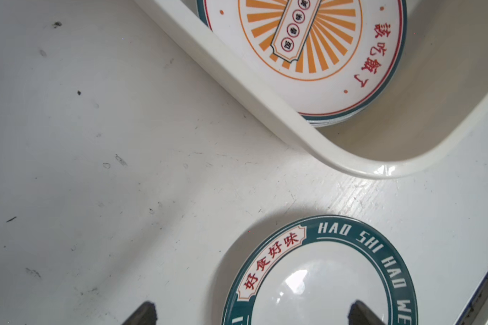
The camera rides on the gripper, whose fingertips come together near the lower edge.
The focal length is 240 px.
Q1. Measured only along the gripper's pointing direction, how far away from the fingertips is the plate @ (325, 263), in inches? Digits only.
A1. 3.9

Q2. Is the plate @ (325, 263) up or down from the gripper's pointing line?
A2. down

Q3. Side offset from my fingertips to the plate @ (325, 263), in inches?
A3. right by 2.6

